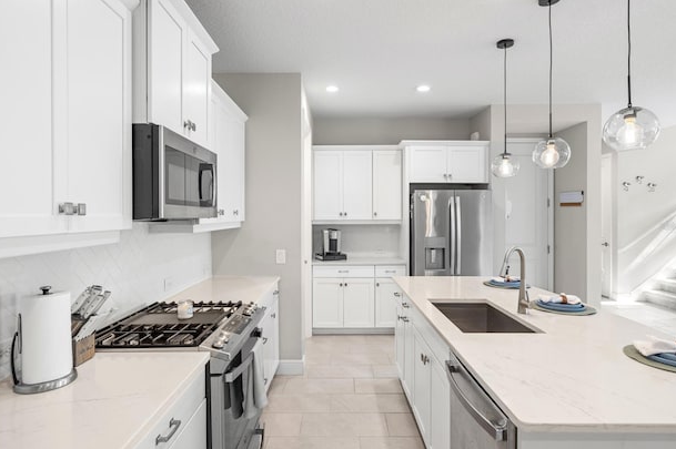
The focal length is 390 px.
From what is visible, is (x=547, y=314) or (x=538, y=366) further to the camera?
(x=547, y=314)

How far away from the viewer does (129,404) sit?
44.8 inches

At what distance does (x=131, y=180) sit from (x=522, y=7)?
2.49 m

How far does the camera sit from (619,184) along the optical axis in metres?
6.55

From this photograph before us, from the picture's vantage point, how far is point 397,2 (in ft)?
7.92

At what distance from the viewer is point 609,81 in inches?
149

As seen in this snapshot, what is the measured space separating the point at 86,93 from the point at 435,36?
2394mm

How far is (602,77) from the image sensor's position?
3683mm

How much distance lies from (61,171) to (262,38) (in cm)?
214

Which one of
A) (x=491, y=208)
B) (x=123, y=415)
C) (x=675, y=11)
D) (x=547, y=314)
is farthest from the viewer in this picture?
(x=491, y=208)

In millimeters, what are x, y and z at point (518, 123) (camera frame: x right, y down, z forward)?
(2167, -1208, 4651)

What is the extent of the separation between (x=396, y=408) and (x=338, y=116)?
12.2 ft

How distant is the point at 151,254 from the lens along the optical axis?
2.38m

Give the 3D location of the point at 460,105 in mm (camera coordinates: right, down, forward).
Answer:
(1472, -1429, 4690)

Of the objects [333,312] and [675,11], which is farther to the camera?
[333,312]

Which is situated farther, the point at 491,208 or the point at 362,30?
the point at 491,208

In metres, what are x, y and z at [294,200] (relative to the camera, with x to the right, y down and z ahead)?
(-0.39, -0.22, 3.53)

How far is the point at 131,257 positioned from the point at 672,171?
26.7 ft

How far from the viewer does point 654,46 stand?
119 inches

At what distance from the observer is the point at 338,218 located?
497 cm

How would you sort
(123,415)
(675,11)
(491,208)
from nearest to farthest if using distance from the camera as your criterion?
1. (123,415)
2. (675,11)
3. (491,208)

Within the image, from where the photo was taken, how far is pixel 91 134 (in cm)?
131

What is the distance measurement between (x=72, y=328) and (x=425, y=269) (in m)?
3.70
